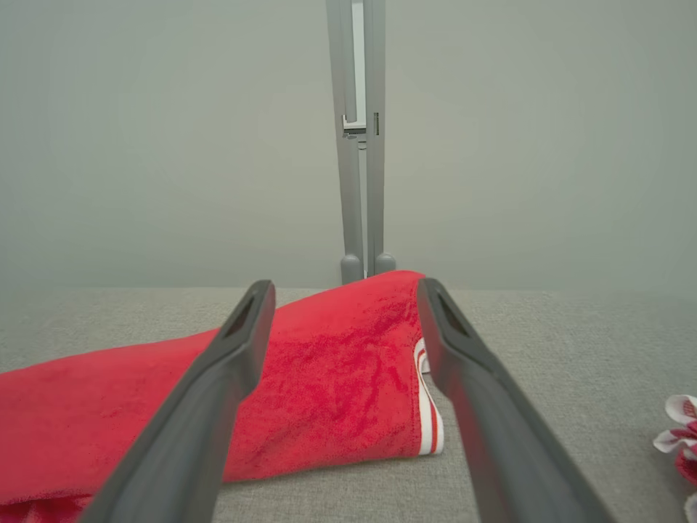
> Depth estimate for the point at 587,220, please. Give it in cm. Just the number.
60.9
> How far from the camera would you say the point at 403,175 is (cm)? Just the number.
62.2
> What's nearer the camera in this picture, the point at 563,318 or the point at 0,88?
point at 563,318
> How far away does the point at 131,383 sit from the point where this was shot (cm)? Just the number.
21.3
> Compute the depth of the point at 170,416 in camera coordinates. Give it in cm. Just the number.
6.3
